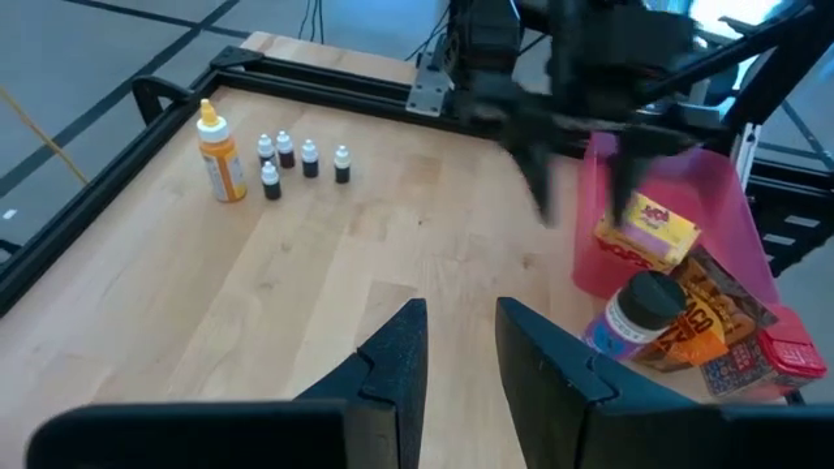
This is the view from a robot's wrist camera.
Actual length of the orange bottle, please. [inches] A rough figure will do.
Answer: 5
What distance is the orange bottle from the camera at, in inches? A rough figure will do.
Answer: 17
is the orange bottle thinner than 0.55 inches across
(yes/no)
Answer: no
